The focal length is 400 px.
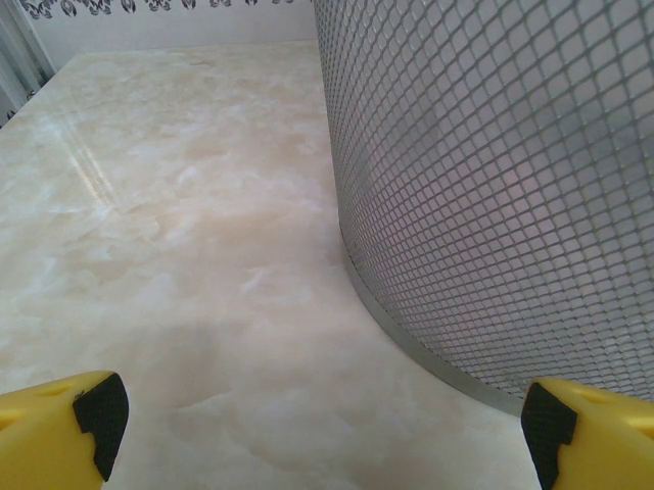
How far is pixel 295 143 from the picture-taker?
0.934 ft

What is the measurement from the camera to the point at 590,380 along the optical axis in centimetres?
11.4

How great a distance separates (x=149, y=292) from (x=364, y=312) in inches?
4.26

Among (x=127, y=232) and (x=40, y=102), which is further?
(x=40, y=102)

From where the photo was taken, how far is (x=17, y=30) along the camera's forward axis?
0.39 meters

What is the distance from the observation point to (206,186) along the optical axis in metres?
0.26

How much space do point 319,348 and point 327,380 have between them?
0.01m

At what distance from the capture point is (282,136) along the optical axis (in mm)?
292

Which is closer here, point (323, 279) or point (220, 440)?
point (220, 440)

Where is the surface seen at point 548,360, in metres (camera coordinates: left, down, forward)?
(-0.066, 0.033, 0.116)

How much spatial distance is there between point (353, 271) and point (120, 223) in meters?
0.15

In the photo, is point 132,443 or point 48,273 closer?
point 132,443

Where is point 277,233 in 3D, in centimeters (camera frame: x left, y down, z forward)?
(2.4, -0.8, 22.5)

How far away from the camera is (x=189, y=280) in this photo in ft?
0.68

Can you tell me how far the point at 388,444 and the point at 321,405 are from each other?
0.03 metres

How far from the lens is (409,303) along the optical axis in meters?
0.14

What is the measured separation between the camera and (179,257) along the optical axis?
218mm

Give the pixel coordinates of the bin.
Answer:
(491, 204)
